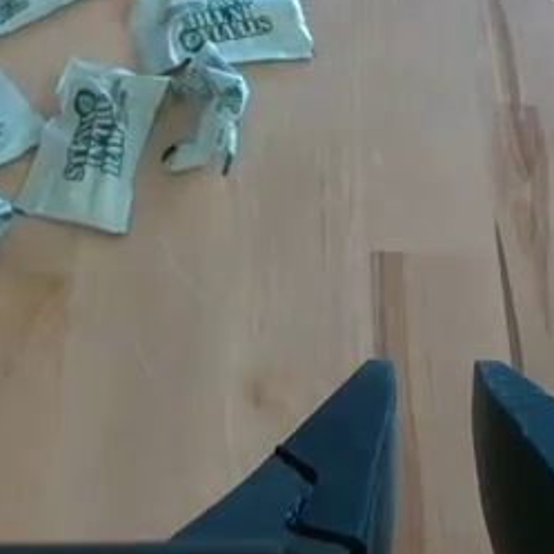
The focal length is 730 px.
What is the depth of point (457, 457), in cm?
21.0
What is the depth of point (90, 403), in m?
0.192
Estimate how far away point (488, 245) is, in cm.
24.1
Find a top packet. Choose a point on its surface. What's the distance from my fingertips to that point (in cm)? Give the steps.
Where the fingertips would meet: at (450, 400), depth ≈ 10.9 cm
Top packet: at (243, 16), depth ≈ 25.2 cm
Forward = object depth - fingertip depth = 25.2 - 10.9 = 14.3 cm
Right of the fingertips ≈ -5.8 cm
Down from the fingertips ≈ -10.9 cm
Straight-line distance = sqrt(forward^2 + right^2 + down^2) = sqrt(14.3^2 + (-5.8)^2 + (-10.9)^2) = 18.9 cm
